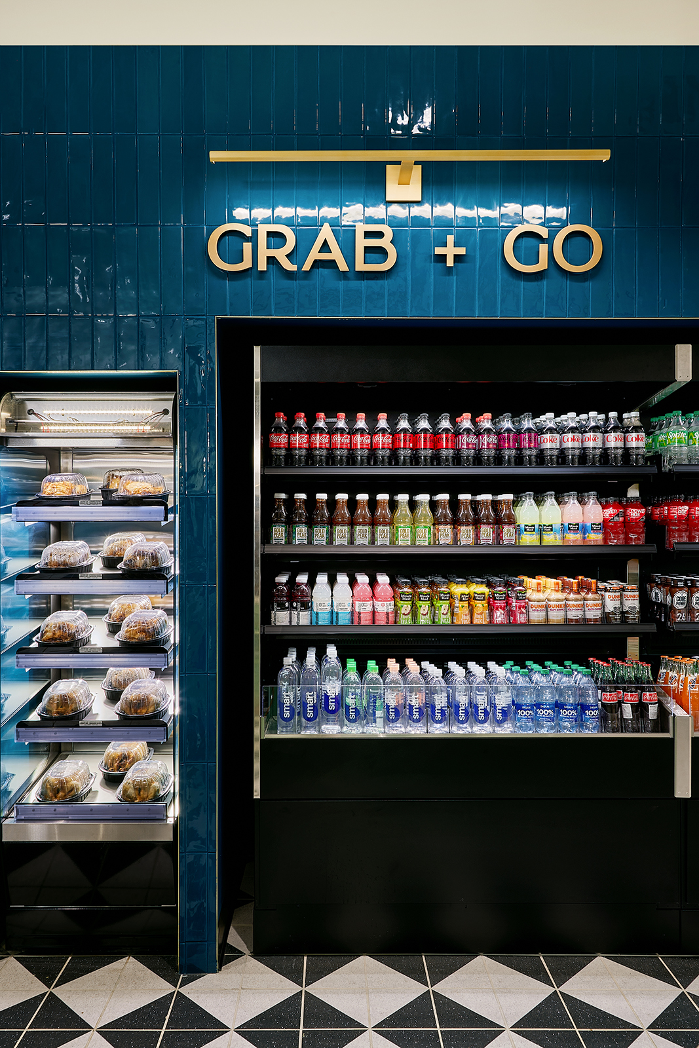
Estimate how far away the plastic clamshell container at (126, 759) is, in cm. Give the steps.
Opposite edges: (103, 776), (146, 742)
Physical size ≈ 25.3 cm
Apparent size = √((146 − 103)² + (776 − 742)²) = 55 px
Focal length ≈ 620 px
Distance = focal length × physical size ÷ apparent size = 620 × 25.3 ÷ 55 = 285.2 cm
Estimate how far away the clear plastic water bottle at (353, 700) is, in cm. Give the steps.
Opposite edges: (352, 659), (352, 732)
Physical size ≈ 33.4 cm
Apparent size = 732 − 659 = 73 px
Distance = focal length × physical size ÷ apparent size = 620 × 33.4 ÷ 73 = 283.7 cm
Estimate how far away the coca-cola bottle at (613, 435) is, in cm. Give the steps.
Opposite edges: (613, 411), (613, 465)
Physical size ≈ 25.4 cm
Apparent size = 465 − 411 = 54 px
Distance = focal length × physical size ÷ apparent size = 620 × 25.4 ÷ 54 = 291.6 cm
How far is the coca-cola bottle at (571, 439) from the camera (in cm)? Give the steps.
Opposite edges: (571, 412), (571, 466)
Physical size ≈ 25.5 cm
Apparent size = 466 − 412 = 54 px
Distance = focal length × physical size ÷ apparent size = 620 × 25.5 ÷ 54 = 292.8 cm
